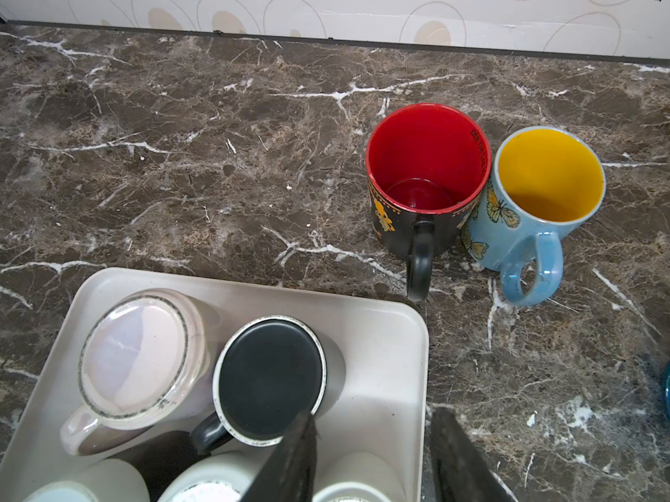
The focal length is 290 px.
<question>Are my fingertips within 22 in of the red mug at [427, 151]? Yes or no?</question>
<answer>yes</answer>
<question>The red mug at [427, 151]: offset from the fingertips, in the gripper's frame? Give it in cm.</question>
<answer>6.0 right / 4.4 up / 25.7 forward</answer>
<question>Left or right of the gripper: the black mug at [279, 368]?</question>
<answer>left</answer>
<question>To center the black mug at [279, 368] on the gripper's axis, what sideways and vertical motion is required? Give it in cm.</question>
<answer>6.3 left / 6.9 down</answer>
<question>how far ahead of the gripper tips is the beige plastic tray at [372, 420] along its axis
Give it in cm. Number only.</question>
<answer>12.0</answer>
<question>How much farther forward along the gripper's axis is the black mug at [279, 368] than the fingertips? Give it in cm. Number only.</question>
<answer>8.9</answer>
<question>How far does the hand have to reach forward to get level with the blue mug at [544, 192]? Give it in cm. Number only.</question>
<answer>22.0</answer>
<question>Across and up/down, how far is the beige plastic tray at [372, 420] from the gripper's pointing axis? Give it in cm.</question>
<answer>0.1 right / 16.5 down</answer>
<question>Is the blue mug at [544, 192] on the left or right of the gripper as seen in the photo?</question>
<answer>right</answer>
